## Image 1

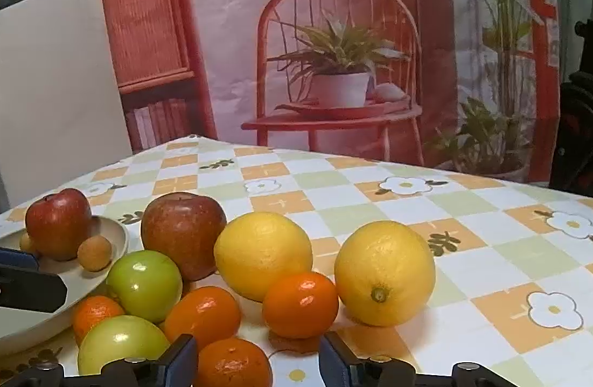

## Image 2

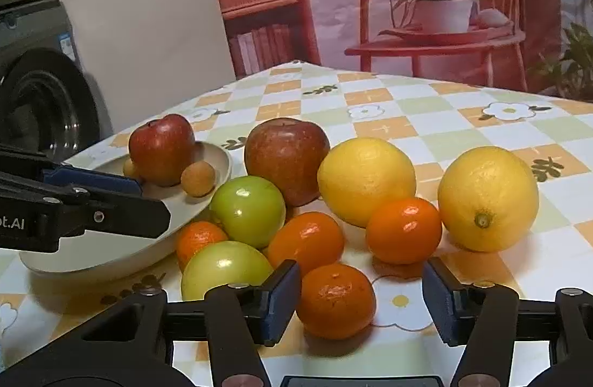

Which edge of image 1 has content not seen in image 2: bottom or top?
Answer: top
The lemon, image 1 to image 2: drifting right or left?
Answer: right
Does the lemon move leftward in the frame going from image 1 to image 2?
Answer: no
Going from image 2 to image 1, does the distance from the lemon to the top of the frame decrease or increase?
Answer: increase
